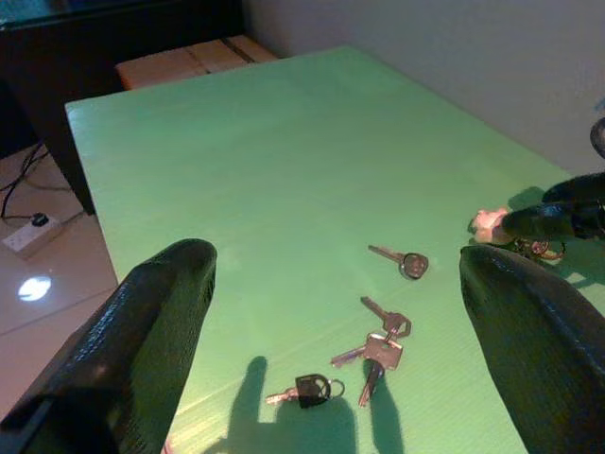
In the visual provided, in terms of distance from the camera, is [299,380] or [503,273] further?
[299,380]

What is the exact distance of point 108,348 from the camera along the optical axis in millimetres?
59

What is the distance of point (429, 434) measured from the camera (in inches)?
9.65

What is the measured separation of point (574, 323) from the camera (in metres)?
0.064

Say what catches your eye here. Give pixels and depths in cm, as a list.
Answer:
- loose keys [378, 350]: 28.1 cm

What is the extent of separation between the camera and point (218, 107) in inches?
19.78

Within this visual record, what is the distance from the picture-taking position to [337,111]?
0.508m

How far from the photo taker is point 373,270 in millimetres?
331

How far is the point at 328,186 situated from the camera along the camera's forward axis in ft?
1.324

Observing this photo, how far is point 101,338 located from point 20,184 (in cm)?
134.7

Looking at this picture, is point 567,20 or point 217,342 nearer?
point 217,342

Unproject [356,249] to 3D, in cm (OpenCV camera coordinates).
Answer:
(4.4, 1.6, 34.6)

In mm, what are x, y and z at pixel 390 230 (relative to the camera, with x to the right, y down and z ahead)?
(79, -1, 364)

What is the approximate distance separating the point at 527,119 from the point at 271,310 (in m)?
0.375

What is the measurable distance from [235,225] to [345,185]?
0.125 meters

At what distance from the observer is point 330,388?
0.261 meters

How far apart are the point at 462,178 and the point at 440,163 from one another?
3.2 cm

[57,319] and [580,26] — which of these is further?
[57,319]
